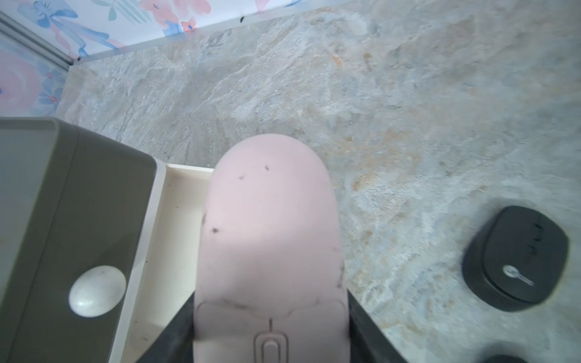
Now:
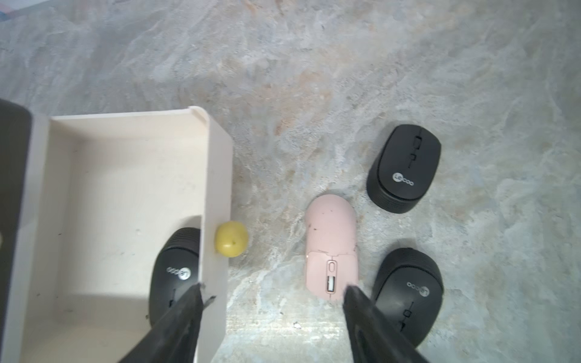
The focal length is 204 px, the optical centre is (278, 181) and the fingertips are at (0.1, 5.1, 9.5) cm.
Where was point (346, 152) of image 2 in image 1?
[435, 223]
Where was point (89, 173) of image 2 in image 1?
[179, 208]
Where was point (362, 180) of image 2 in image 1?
[455, 258]
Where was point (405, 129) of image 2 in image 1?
[518, 212]
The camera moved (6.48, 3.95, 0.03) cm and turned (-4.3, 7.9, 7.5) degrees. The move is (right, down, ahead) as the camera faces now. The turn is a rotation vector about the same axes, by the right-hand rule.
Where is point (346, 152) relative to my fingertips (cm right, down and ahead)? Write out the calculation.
Same point in image 1: (435, 223)
Lens distortion: small
Without the rotation = (435, 223) rotated by (4.3, -7.9, -7.5) degrees = (396, 187)
Shift in x = 396 − 346 = 50 px
Pixels from centre = 396 − 278 = 118 px
Depth = (focal length × move right − pixels from centre × move ahead) ÷ shift = (204 × 6.48 − 118 × 0.03) ÷ 50 = (1321.92 − 3.54) ÷ 50 = 1318.38 ÷ 50 = 26.4 cm
Right of the camera ≈ 8.9 cm
Down from the camera ≈ -3.5 cm
Offset = (right, down, depth) − fingertips = (8.9, -3.5, 26.4) − (0.1, 5.1, 9.5) = (8.8, -8.6, 16.9) cm
Is that point where the fingertips would close? no
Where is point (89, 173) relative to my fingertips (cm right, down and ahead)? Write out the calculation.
Same point in image 1: (179, 208)
Lens distortion: small
Without the rotation = (179, 208) rotated by (4.3, -7.9, -7.5) degrees = (147, 210)
Shift in x = 147 − 89 = 58 px
Pixels from centre = 147 − 278 = -131 px
Depth = (focal length × move right − pixels from centre × move ahead) ÷ shift = (204 × 6.48 − (-131) × 0.03) ÷ 58 = (1321.92 − (-3.93)) ÷ 58 = 1325.85 ÷ 58 = 22.9 cm
Right of the camera = (x − centre x) × depth ÷ focal length = (89 − 278) × 22.9 ÷ 204 = -21.2 cm
Down from the camera = (y − centre y) × depth ÷ focal length = (173 − 181) × 22.9 ÷ 204 = -0.9 cm
Offset = (right, down, depth) − fingertips = (-21.2, -0.9, 22.9) − (0.1, 5.1, 9.5) = (-21.3, -6.0, 13.4) cm
Is that point where the fingertips would close? no
